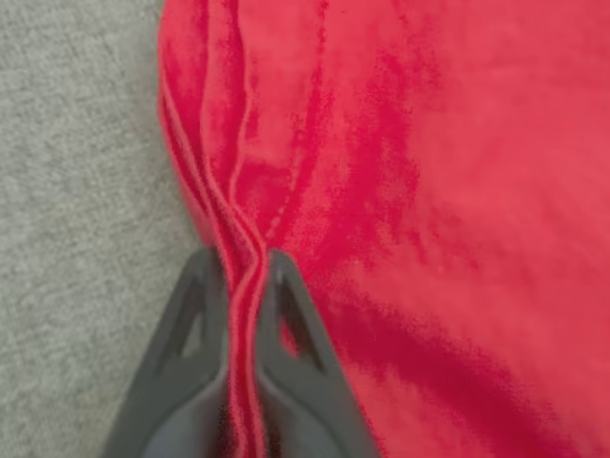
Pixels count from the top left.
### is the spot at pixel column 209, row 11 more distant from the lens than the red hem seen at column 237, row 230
yep

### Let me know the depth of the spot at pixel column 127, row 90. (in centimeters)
approx. 11.7 cm

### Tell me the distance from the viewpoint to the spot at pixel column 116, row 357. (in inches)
approx. 3.8 in

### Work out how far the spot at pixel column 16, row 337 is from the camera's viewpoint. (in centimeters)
approx. 9.5 cm

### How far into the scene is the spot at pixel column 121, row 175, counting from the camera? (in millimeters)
approx. 109 mm

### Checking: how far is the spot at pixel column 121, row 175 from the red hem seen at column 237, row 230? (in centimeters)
approx. 2.3 cm

